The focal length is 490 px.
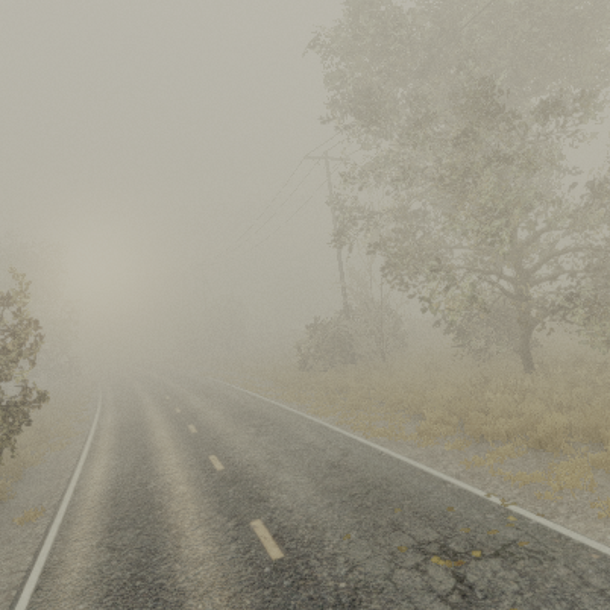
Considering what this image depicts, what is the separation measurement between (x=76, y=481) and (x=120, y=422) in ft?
27.2

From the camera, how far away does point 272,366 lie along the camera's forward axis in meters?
31.1

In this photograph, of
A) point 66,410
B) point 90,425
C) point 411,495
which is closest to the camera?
point 411,495

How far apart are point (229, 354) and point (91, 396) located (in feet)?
64.4

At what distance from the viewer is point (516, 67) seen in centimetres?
1426

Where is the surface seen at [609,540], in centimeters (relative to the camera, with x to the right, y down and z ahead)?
(399, 309, 676)

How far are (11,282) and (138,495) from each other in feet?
109

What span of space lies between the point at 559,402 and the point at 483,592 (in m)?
8.47

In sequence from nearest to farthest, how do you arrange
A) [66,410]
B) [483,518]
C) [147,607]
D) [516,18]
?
[147,607] → [483,518] → [516,18] → [66,410]

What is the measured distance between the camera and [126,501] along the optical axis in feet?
35.8

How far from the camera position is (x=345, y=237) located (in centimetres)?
1872

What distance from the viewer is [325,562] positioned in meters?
6.90

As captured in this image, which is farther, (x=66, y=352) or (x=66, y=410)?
(x=66, y=352)

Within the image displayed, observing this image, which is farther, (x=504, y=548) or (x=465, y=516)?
(x=465, y=516)

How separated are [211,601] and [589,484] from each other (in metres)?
6.17

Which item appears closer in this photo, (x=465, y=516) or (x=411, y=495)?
(x=465, y=516)

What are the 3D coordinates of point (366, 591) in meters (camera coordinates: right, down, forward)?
(0.72, 3.42, 6.09)

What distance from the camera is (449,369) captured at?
2049 cm

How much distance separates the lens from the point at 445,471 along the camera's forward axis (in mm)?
10099

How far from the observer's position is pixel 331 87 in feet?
53.6

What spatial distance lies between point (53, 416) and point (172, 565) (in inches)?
982
